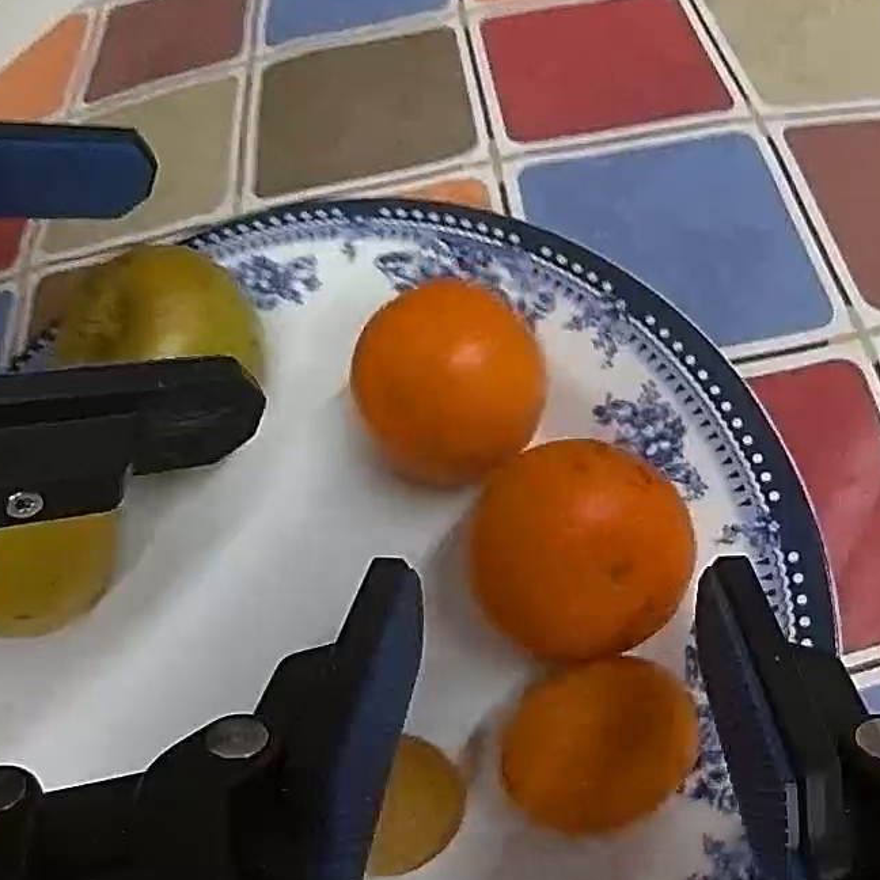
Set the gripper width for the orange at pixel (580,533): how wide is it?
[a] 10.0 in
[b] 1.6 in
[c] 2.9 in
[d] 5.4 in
b
